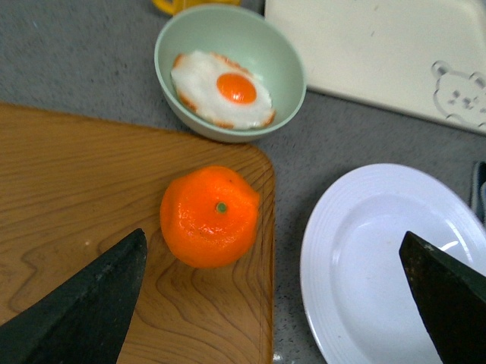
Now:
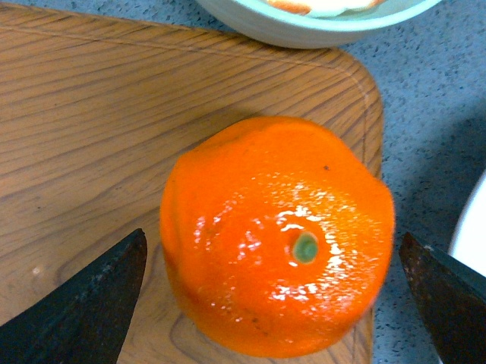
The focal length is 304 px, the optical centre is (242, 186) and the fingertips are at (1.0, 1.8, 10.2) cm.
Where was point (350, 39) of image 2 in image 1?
[254, 139]
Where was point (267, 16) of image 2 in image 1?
[213, 129]
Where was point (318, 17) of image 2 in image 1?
[238, 130]
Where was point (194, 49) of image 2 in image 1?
[179, 141]
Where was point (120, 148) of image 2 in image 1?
[138, 183]
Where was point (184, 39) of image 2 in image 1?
[174, 136]
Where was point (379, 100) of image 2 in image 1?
[271, 169]
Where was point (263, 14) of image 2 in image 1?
[210, 128]
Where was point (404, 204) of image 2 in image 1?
[291, 225]
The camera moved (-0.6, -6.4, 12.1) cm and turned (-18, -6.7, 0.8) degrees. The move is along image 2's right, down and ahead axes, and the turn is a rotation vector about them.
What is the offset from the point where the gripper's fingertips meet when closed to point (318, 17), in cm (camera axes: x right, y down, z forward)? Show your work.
Same point in image 1: (238, 130)
Lens distortion: small
Corrected for the turn = (238, 130) rotated by (18, 6.7, -0.8) degrees = (274, 20)
Disparity in x = 274 - 318 = -44 px
Pixels from centre = 274 - 242 = 32 px
Depth = (focal length * move right - pixels from centre * move ahead) / disparity = (304 * (-0.6) - 32 * 12.1) / (-44) = (-182.4 - 387.2) / (-44) = -569.6 / (-44) = 12.9 cm
Right of the camera = (x - centre x) * depth / focal length = (318 - 242) * 12.9 / 304 = 3.2 cm
Down from the camera = (y - centre y) * depth / focal length = (17 - 186) * 12.9 / 304 = -7.2 cm
From the fingertips = (right, down, depth) - fingertips = (3.2, -7.2, 12.9) - (1.0, 1.8, 10.2) = (2.2, -9.0, 2.7) cm
Would the fingertips close on that exact spot? no
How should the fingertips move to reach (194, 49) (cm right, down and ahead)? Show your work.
Same point in image 1: (179, 141)
Lens distortion: small
Corrected for the turn = (179, 141) rotated by (18, 6.7, -0.8) degrees = (210, 38)
Disparity in x = 210 - 194 = 16 px
Pixels from centre = 210 - 242 = -32 px
Depth = (focal length * move right - pixels from centre * move ahead) / disparity = (304 * (-0.6) - (-32) * 12.1) / 16 = (-182.4 - (-387.2)) / 16 = 204.8 / 16 = 12.8 cm
Right of the camera = (x - centre x) * depth / focal length = (194 - 242) * 12.8 / 304 = -2.0 cm
Down from the camera = (y - centre y) * depth / focal length = (49 - 186) * 12.8 / 304 = -5.8 cm
From the fingertips = (right, down, depth) - fingertips = (-2.0, -5.8, 12.8) - (1.0, 1.8, 10.2) = (-3.0, -7.6, 2.6) cm
Would the fingertips close on that exact spot? no
